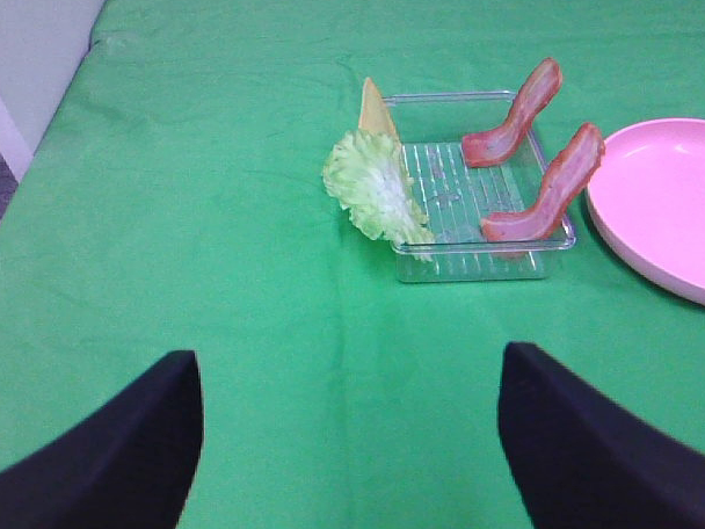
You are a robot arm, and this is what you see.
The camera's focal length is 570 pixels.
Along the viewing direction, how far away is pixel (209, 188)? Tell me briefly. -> Measured from the camera, pixel (209, 188) is 524mm away.
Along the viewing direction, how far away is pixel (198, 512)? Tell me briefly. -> Measured from the camera, pixel (198, 512) is 348mm away.
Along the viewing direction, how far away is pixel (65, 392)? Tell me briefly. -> Measured from the camera, pixel (65, 392) is 397mm away.
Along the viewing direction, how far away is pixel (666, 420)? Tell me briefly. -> Measured from the camera, pixel (666, 420) is 383mm away.
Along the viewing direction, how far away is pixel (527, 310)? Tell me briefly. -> Measured from the camera, pixel (527, 310) is 438mm away.
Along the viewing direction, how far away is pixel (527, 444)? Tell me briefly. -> Measured from the camera, pixel (527, 444) is 108mm away.
